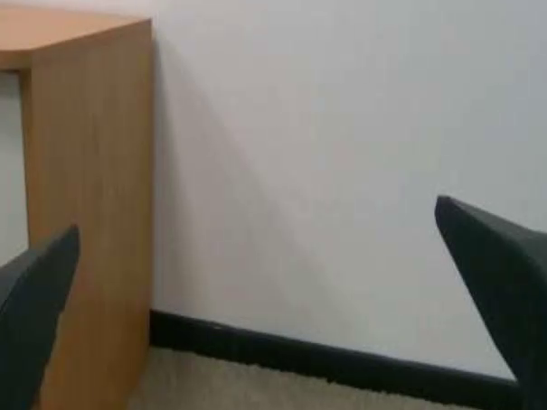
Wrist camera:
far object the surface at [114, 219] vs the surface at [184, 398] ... the surface at [184, 398]
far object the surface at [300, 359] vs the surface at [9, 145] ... the surface at [300, 359]
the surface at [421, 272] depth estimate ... 0.724 m
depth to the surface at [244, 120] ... 0.676 m
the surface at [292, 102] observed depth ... 0.663 m
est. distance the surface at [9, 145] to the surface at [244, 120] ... 0.369 m
